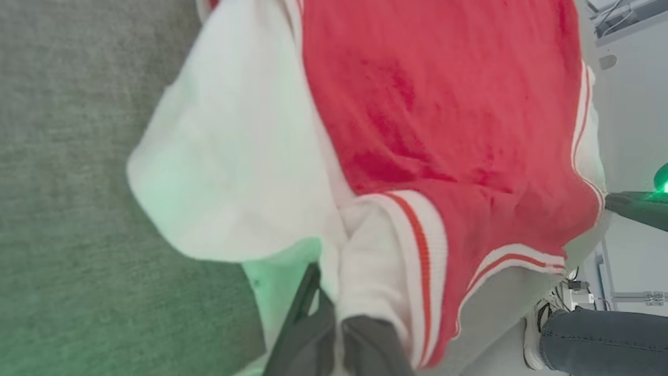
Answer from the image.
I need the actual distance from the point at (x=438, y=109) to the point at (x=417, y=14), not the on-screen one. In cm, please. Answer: approx 3.8 cm
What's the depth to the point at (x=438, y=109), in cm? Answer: Somewhere near 15.2 cm.
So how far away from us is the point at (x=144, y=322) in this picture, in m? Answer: Close to 0.089 m.
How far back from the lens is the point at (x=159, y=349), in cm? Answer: 9.1 cm.
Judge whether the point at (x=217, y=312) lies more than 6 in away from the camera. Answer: No.
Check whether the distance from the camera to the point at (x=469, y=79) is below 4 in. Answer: No.
